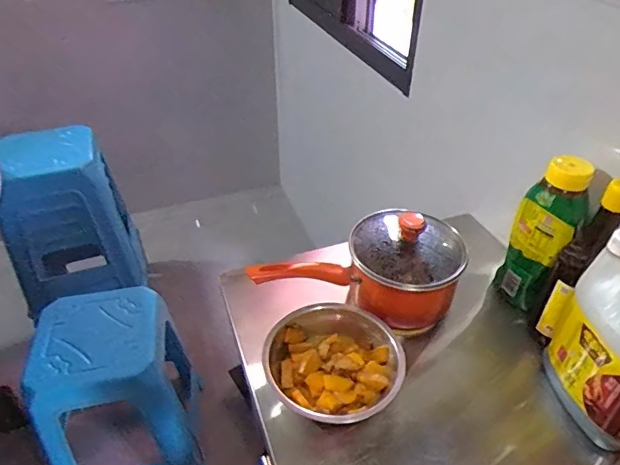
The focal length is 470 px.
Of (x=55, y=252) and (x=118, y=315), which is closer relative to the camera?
(x=118, y=315)

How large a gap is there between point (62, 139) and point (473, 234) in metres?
1.184

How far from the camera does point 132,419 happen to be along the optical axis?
1.258 m

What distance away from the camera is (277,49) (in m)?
1.984

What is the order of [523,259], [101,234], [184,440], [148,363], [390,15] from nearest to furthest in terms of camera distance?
[523,259]
[148,363]
[184,440]
[390,15]
[101,234]

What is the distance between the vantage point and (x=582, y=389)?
56.5 centimetres

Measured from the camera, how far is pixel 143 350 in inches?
42.09

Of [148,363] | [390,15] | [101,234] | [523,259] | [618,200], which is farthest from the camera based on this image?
[101,234]

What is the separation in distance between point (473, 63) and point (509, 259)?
1.671 feet

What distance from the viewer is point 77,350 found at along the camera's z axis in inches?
42.18

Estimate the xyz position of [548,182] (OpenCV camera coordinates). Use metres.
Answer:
(0.323, -0.067, 0.643)

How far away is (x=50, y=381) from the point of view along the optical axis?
1025mm

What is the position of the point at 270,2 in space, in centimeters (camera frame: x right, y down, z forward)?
(-16.1, -93.6, 193.2)

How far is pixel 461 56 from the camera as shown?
1.037 m

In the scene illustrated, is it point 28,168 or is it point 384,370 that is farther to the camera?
point 28,168

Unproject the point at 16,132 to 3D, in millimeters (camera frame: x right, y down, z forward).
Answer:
(-839, -284, 1355)

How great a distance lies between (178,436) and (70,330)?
417 millimetres

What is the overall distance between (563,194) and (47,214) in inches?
55.14

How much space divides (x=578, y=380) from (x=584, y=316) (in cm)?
8.2

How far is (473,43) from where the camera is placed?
1.019 metres

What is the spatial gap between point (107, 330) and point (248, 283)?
1168 mm

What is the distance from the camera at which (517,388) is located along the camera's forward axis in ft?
2.503
